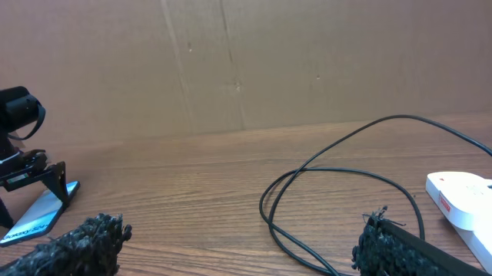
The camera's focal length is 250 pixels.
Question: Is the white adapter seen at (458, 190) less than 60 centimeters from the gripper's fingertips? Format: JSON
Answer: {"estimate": true}

